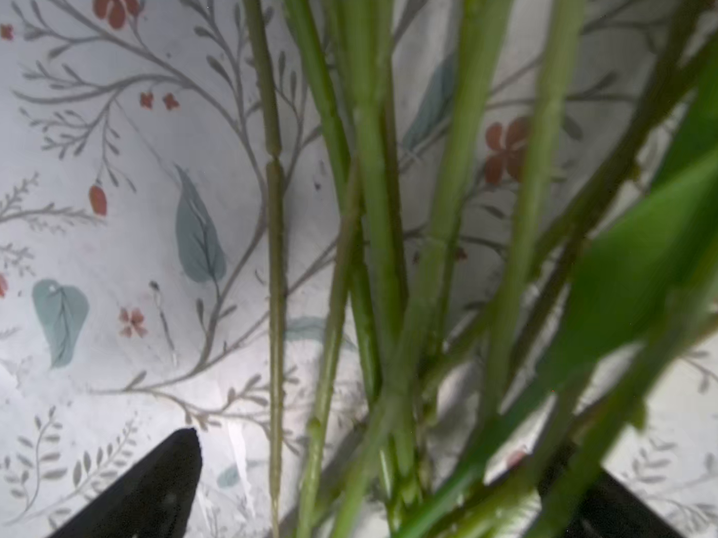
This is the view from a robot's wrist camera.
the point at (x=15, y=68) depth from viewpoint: 9 centimeters
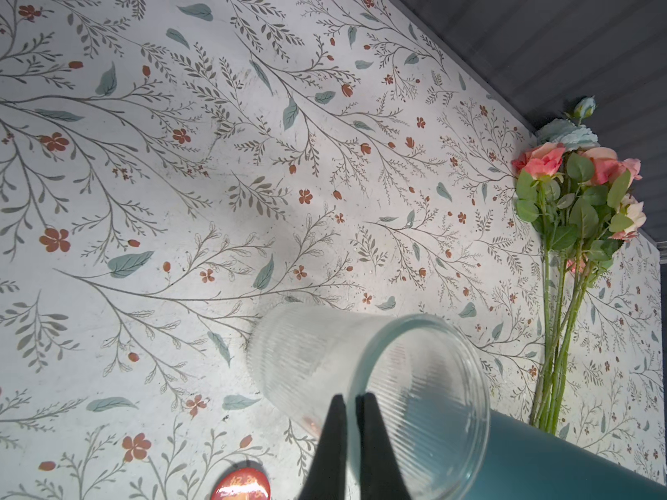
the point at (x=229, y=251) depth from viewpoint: 28 centimeters
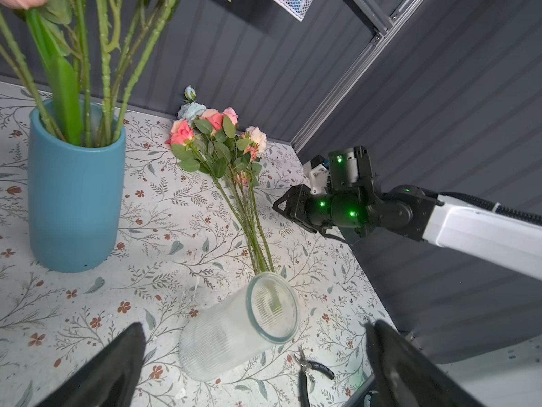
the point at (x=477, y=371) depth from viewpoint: 34 centimeters
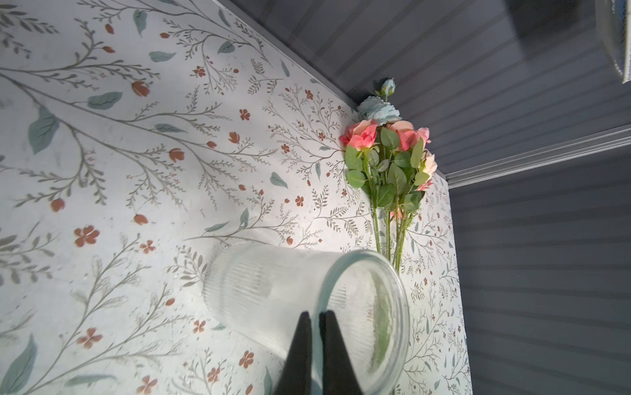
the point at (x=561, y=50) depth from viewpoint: 39 centimeters
